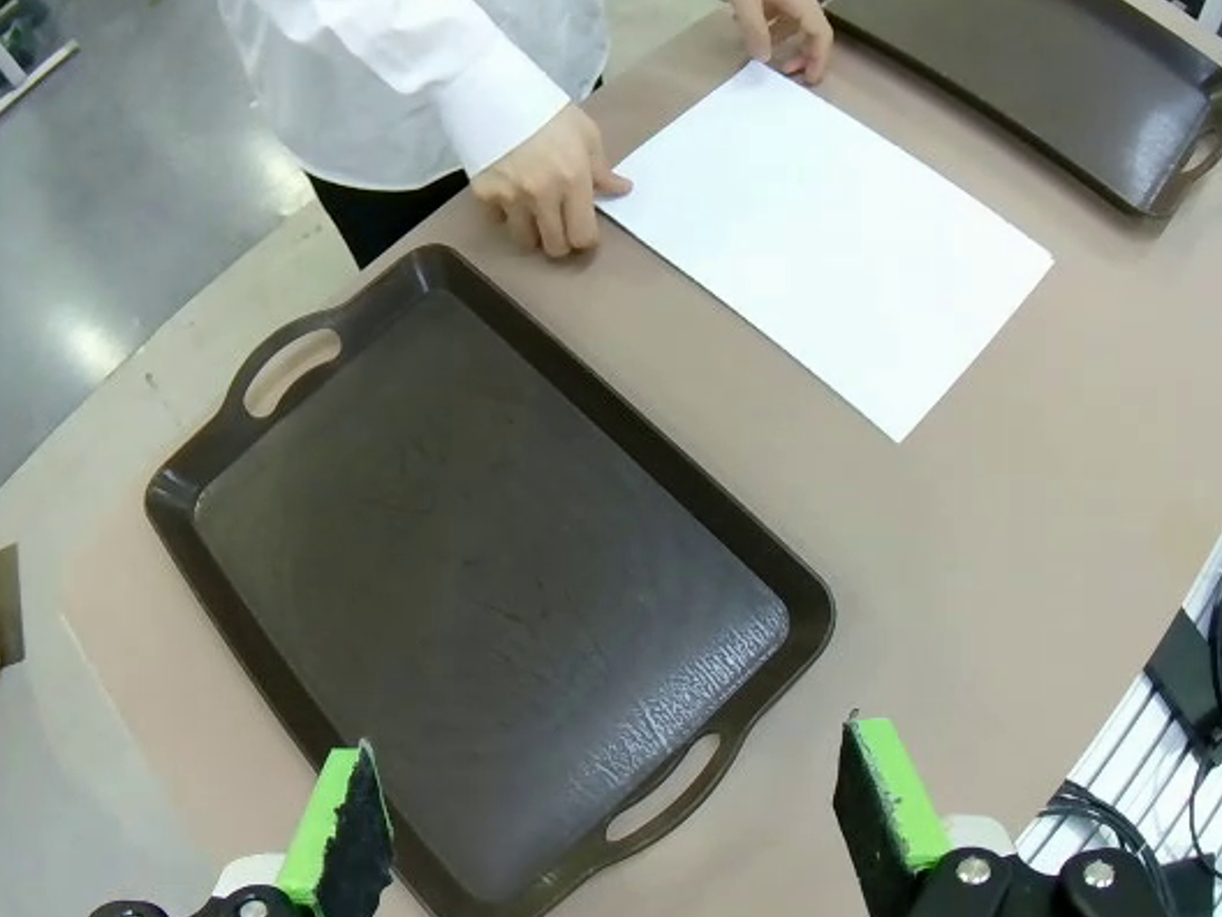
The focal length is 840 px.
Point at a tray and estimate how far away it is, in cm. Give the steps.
Position in the image: (454, 559)
Opposite edges: (310, 759), (631, 409)
Apparent size = √((631 - 310)² + (759 - 409)²) = 475 px
Physical size ≈ 29.1 cm
Distance from the camera = focal length × physical size / apparent size = 840 × 29.1 / 475 = 51.5 cm
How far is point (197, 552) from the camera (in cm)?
54.1
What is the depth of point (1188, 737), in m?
0.531
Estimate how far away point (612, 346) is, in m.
0.564
